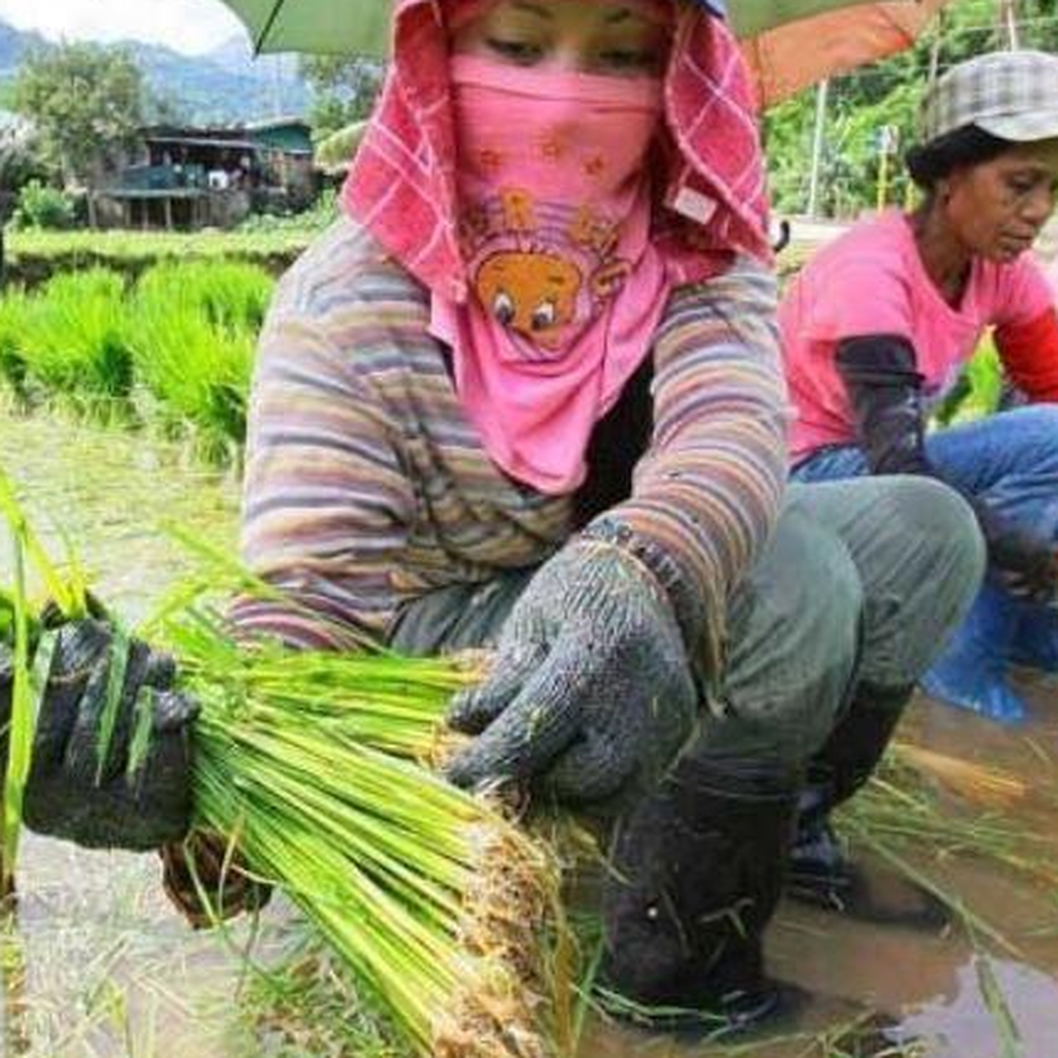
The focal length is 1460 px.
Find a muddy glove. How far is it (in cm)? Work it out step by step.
Position in the image: (580, 681)
Endpoints: (529, 787), (639, 561)
Size in the image = √((639 - 529)² + (787 - 561)²) = 251 px
Physical size ≈ 15.5 cm
Depth = focal length · physical size / size in the image = 1460 · 15.5 / 251 = 90.2 cm
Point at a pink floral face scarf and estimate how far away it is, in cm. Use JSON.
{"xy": [556, 203], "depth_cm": 114.7}
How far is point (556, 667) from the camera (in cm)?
87.9
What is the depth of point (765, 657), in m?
1.12
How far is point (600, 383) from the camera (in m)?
1.16
